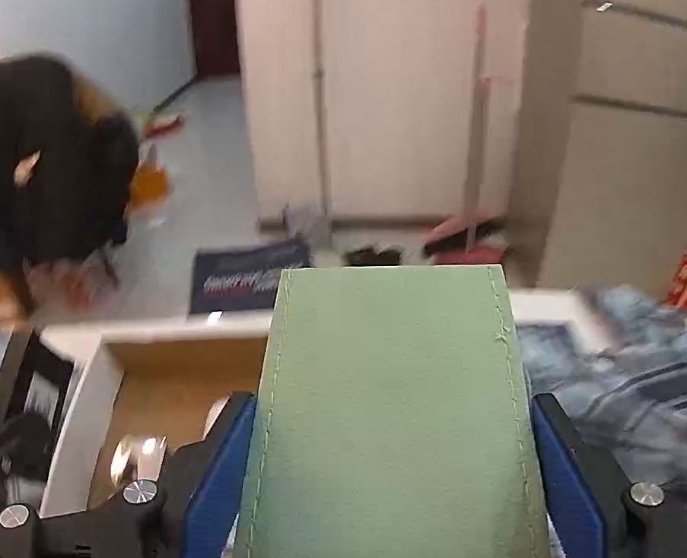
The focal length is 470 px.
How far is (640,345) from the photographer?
30.4 centimetres

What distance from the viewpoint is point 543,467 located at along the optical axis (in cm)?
9.3

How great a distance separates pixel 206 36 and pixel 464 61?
3.208 meters

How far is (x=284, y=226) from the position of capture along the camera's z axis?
1832mm

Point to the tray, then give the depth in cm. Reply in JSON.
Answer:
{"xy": [178, 356], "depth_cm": 30.5}

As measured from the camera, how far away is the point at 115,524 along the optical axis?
0.066 m

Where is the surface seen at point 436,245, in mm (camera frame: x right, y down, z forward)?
(318, -117, 1585)

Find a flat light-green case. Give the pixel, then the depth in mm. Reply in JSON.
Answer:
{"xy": [391, 448], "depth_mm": 105}

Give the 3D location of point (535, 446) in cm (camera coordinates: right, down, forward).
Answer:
(4.5, 4.0, 10.0)

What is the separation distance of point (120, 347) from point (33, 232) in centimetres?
121.5

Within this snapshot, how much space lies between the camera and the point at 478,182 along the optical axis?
1.414m

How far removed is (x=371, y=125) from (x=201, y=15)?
10.065 ft

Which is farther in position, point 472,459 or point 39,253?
point 39,253

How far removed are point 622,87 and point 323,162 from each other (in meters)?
1.017

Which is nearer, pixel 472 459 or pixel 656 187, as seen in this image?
pixel 472 459

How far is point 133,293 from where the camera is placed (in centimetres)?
159.5

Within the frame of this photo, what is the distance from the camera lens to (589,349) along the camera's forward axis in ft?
1.068

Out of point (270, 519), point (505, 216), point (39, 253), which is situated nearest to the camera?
point (270, 519)

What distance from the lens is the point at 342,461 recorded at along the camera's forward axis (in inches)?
4.10
